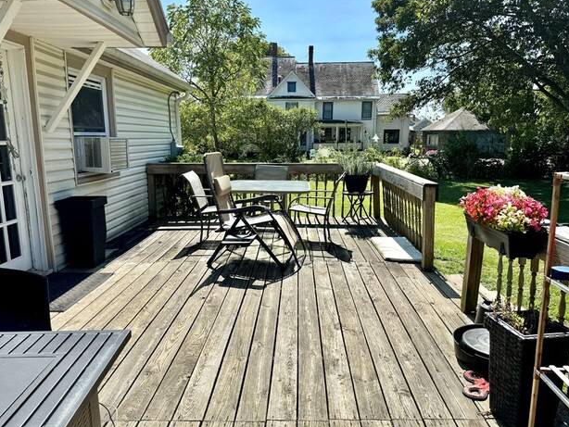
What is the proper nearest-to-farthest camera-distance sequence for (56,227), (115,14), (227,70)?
1. (115,14)
2. (56,227)
3. (227,70)

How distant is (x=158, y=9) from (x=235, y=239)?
2442 mm

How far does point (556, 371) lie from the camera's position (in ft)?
4.91

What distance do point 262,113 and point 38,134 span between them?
1314cm

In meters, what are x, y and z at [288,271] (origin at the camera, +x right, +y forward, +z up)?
(0.04, 4.17, -0.57)

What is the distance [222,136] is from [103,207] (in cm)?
977

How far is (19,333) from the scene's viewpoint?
1.39 metres

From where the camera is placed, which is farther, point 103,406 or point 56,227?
point 56,227

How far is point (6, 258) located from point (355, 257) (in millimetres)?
3345

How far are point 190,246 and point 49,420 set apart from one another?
4248 mm

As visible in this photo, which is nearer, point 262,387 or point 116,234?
point 262,387

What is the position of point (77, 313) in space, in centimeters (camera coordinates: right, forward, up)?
(-153, 314, -74)

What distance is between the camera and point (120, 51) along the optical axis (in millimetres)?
5096

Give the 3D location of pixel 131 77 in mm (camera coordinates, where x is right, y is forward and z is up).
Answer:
(-2325, 6449, 2064)

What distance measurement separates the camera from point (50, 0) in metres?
2.75

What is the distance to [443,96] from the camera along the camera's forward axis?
1572cm

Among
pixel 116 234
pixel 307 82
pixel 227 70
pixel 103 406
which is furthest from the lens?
pixel 307 82

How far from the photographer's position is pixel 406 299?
11.3 ft

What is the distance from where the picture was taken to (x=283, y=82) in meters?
27.7

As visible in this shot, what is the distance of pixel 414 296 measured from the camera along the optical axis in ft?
11.5

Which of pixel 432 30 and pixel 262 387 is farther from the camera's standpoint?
pixel 432 30

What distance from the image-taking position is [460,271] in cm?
431

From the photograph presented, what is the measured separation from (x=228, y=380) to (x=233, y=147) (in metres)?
14.7
